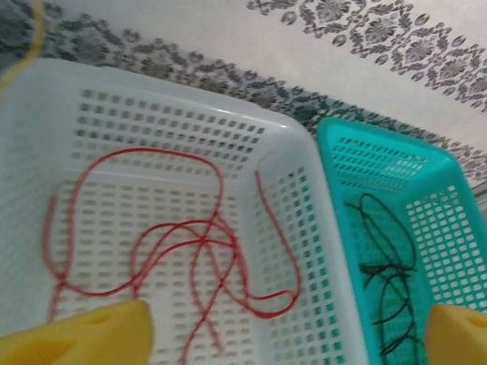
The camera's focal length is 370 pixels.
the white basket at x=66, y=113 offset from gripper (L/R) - Left 0.177 m
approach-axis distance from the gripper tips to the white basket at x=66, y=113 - 0.216 m
